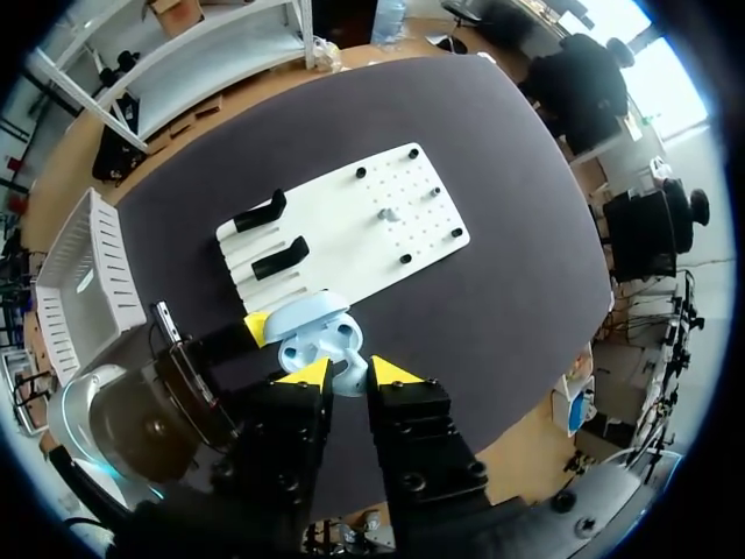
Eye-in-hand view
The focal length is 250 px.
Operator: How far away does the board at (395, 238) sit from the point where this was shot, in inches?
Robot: It's 11.6 inches away.
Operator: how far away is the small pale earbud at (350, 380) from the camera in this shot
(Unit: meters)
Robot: 0.103 meters, roughly.
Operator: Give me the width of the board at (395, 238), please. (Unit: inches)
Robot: Roughly 6.2 inches.
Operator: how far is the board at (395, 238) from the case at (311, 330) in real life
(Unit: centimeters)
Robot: My estimate is 19.2 centimeters.
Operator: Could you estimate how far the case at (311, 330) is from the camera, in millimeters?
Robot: Approximately 130 millimeters.
